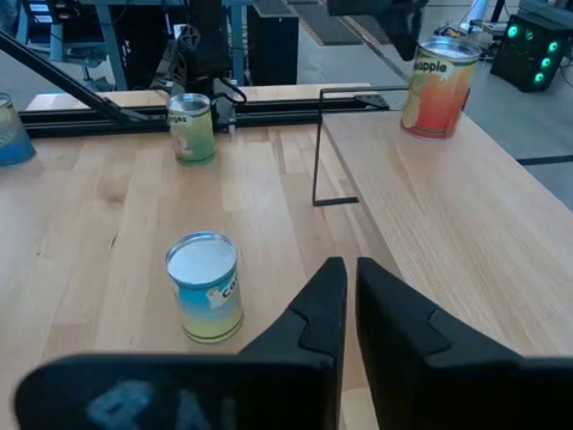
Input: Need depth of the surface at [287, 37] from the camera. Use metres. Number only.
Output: 2.47
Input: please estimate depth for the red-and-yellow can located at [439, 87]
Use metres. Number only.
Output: 0.43
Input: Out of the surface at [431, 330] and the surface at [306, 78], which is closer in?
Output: surface at [431, 330]
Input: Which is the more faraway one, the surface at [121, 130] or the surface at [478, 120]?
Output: surface at [478, 120]
